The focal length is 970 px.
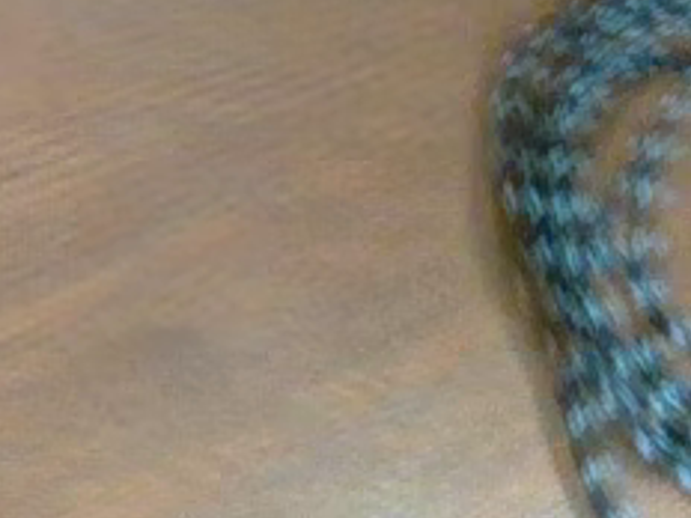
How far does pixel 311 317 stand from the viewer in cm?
20.4

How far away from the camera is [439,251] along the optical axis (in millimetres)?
221

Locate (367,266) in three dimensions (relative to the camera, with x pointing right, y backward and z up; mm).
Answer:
(4, -213, -2)

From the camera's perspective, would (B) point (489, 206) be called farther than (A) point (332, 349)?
Yes

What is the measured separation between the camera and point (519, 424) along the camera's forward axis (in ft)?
0.703

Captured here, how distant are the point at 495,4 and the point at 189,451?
139 mm

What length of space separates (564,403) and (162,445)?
0.091 meters

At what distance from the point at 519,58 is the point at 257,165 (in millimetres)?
77

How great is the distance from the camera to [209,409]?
18.9 centimetres

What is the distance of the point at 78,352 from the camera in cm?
18.3

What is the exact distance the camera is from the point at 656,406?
22.0cm

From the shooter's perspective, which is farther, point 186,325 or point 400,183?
point 400,183

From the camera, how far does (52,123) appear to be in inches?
7.74

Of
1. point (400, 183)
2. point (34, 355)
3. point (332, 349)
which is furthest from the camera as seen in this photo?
point (400, 183)

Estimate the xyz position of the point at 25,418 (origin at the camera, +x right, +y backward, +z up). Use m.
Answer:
(-0.060, -0.175, -0.030)

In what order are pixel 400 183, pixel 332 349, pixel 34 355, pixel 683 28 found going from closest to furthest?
1. pixel 34 355
2. pixel 332 349
3. pixel 400 183
4. pixel 683 28

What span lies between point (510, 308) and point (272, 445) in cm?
6.6

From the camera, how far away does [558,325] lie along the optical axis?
22.2 cm

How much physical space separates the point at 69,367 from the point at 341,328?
0.057m

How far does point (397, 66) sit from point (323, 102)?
0.023 m

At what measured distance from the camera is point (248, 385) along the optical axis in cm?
19.4

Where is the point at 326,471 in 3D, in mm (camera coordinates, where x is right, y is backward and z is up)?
(-4, -194, -43)

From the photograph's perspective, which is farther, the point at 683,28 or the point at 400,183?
the point at 683,28
